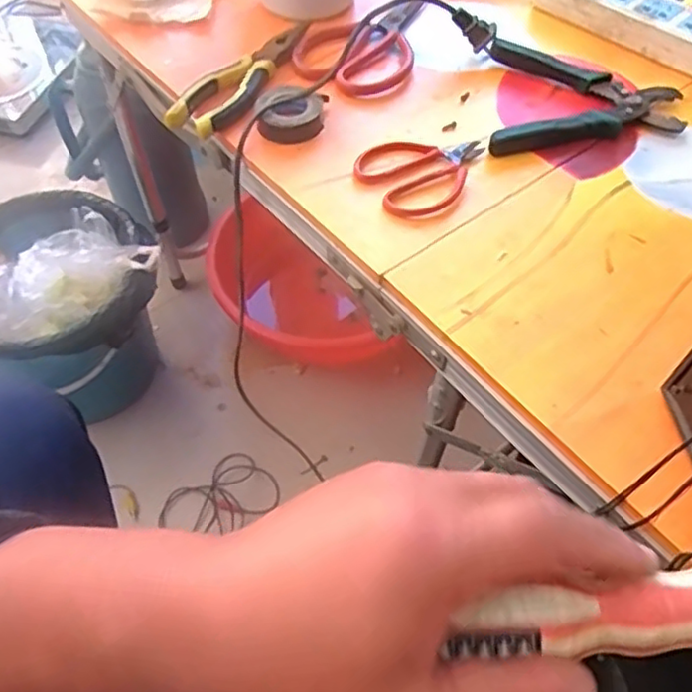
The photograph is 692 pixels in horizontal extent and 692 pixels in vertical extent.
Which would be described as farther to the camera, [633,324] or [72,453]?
[72,453]

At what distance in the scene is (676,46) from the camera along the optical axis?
0.568 m

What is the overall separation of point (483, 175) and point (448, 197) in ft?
0.130

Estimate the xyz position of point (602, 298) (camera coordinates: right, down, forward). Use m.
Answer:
(0.172, -0.032, 0.444)

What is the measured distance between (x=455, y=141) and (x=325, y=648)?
0.452m

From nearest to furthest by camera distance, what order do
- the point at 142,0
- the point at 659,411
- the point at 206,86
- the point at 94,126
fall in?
the point at 659,411
the point at 206,86
the point at 142,0
the point at 94,126

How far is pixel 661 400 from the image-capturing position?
39.5cm

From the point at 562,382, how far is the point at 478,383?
5.2cm

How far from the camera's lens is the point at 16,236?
0.953 meters

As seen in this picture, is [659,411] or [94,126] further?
[94,126]

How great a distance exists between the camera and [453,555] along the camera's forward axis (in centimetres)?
17.9

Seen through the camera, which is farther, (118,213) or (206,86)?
(118,213)

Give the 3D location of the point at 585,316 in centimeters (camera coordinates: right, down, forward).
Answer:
(15.8, -2.0, 43.5)

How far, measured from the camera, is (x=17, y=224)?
3.116 feet

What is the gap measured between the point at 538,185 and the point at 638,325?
138 mm

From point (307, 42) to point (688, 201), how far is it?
0.355 metres

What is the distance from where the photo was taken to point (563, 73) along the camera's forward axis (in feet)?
1.867

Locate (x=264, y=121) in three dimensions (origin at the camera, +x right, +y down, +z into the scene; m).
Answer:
(-0.065, -0.181, 0.524)

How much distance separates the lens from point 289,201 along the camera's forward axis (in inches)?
19.94

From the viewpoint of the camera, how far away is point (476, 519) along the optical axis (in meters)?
0.188

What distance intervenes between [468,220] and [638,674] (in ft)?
1.760

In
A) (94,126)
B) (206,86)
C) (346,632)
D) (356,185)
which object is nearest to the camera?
(346,632)

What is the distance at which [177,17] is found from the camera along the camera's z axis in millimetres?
638
